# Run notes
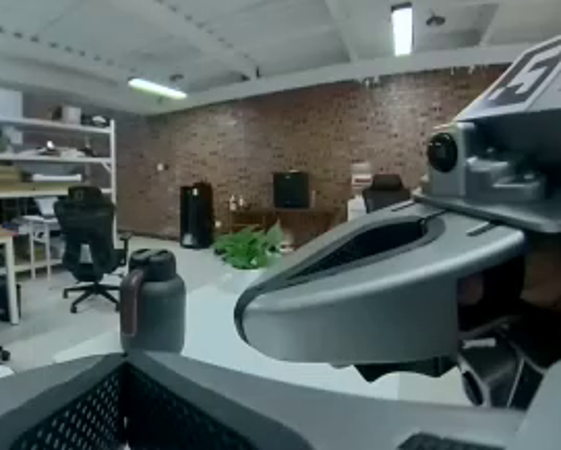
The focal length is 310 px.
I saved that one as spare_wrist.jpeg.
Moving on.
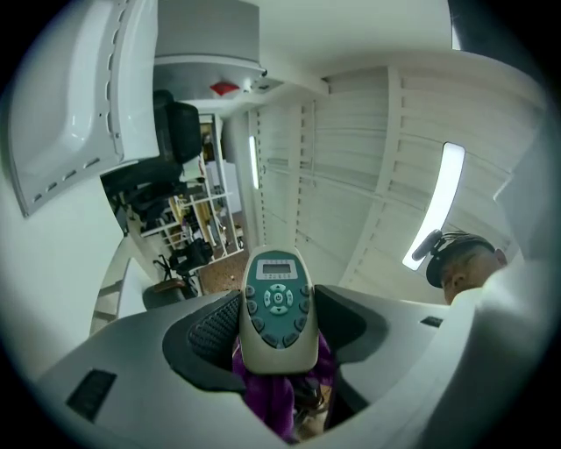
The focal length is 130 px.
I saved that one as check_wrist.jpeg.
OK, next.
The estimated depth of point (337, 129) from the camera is 5.1 ft.
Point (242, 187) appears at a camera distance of 12.9 ft.
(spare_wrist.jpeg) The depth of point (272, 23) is 10.9 ft.
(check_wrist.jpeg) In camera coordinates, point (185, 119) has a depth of 1.7 ft.
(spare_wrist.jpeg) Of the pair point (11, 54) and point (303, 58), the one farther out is point (303, 58).
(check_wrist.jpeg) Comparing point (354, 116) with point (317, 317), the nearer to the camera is point (317, 317).
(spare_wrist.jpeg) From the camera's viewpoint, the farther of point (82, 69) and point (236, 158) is point (236, 158).
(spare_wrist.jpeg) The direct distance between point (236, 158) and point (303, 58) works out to 6.1 ft.
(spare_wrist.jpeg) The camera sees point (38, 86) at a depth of 9.6 ft.
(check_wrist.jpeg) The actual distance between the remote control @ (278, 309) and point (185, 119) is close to 3.1 ft.
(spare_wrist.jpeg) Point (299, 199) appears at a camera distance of 16.0 ft.
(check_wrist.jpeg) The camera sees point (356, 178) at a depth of 5.3 ft.
